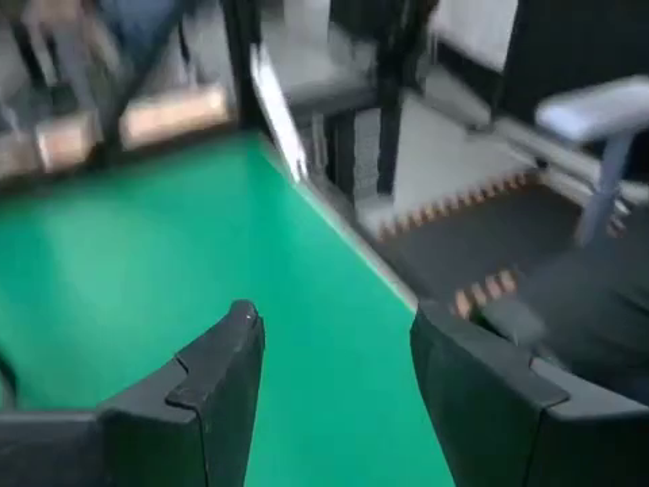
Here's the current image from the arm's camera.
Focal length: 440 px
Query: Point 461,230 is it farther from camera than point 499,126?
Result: no
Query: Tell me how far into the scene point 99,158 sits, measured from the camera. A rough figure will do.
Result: 52 cm
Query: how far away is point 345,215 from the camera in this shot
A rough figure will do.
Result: 46 cm
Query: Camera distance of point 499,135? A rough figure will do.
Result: 232 cm
